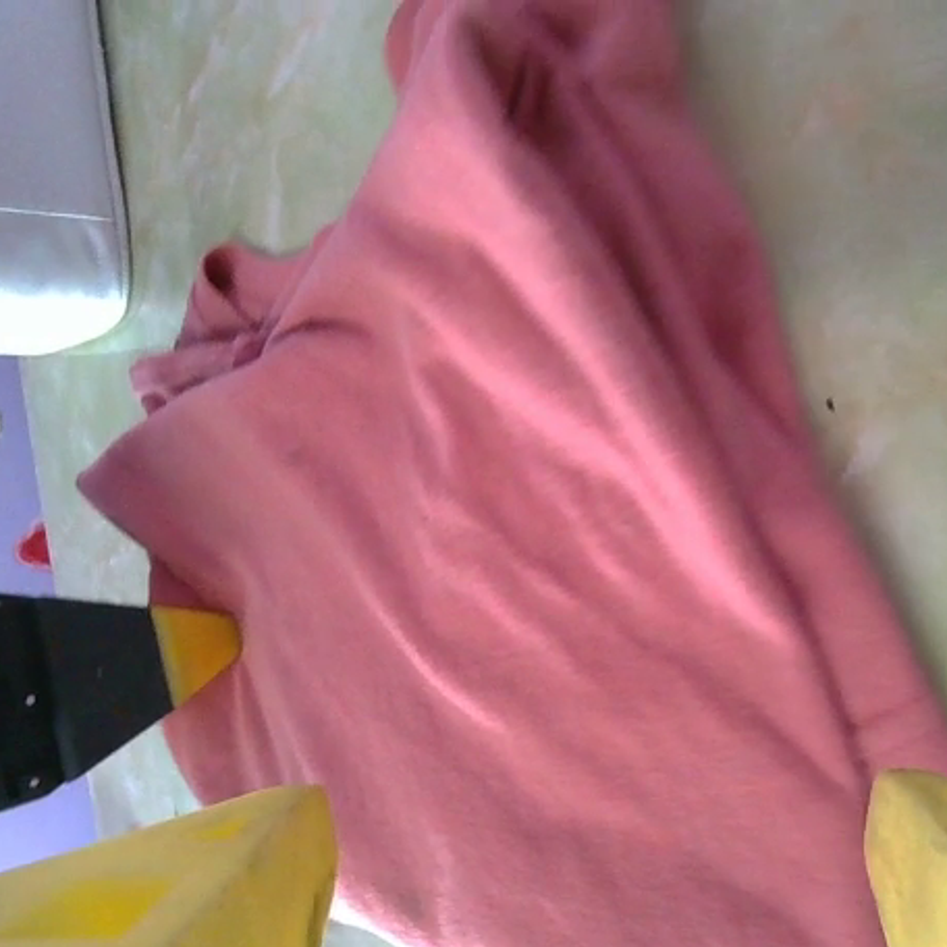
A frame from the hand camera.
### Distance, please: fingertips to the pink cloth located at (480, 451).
approximately 0.124 m

